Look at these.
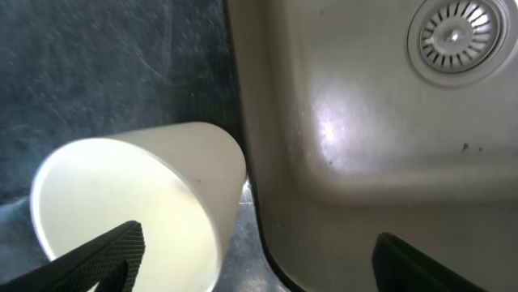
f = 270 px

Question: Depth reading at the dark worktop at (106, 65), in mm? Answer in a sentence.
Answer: The range from the camera to the dark worktop at (106, 65) is 169 millimeters.

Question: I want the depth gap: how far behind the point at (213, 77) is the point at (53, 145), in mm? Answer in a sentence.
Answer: Measured from the camera, the point at (53, 145) sits behind the point at (213, 77) by 34 millimeters.

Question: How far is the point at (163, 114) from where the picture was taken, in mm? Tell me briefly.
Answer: The point at (163, 114) is at a depth of 172 millimeters.

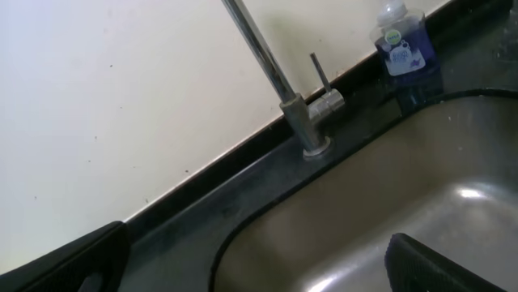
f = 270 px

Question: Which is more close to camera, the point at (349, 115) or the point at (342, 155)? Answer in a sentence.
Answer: Of the point at (349, 115) and the point at (342, 155), nearest the camera position is the point at (342, 155).

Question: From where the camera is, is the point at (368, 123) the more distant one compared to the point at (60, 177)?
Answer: No

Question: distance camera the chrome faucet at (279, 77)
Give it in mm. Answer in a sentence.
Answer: The chrome faucet at (279, 77) has a depth from the camera of 374 millimeters.

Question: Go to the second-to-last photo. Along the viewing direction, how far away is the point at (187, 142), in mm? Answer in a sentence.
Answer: Along the camera's viewing axis, the point at (187, 142) is 117 millimeters out.

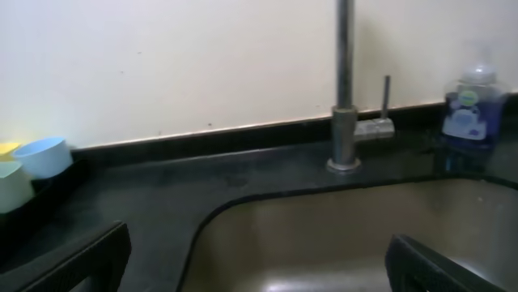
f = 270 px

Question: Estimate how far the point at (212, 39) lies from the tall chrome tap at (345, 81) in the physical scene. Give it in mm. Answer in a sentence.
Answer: Taking depth into account, the tall chrome tap at (345, 81) and the point at (212, 39) are 222 millimeters apart.

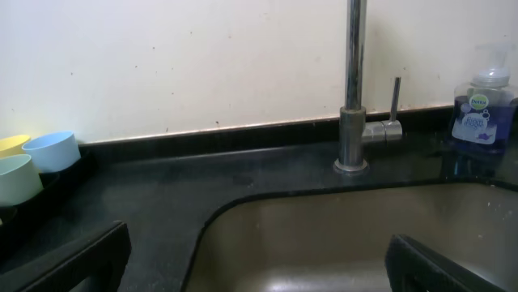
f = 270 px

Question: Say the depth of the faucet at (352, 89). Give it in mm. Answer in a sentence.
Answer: The image puts the faucet at (352, 89) at a depth of 362 millimeters.

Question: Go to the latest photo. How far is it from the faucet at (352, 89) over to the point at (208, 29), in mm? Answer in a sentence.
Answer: As the crow flies, the faucet at (352, 89) to the point at (208, 29) is 245 millimeters.

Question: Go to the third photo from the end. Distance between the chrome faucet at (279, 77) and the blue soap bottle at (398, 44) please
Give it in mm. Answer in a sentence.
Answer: Going straight from the chrome faucet at (279, 77) to the blue soap bottle at (398, 44) covers 203 millimeters.

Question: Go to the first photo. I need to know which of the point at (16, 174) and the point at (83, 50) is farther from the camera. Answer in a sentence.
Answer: Depth comparison of the point at (16, 174) and the point at (83, 50): the farther is the point at (16, 174).

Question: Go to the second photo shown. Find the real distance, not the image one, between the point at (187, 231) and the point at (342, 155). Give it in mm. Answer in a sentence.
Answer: The point at (342, 155) lies at a distance from the point at (187, 231) of about 282 millimeters.

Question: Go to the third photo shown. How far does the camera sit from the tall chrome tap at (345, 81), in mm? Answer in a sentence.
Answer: Seen from the camera, the tall chrome tap at (345, 81) lies at a depth of 360 millimeters.

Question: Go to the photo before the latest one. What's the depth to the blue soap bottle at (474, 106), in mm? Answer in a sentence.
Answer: In camera coordinates, the blue soap bottle at (474, 106) has a depth of 392 millimeters.

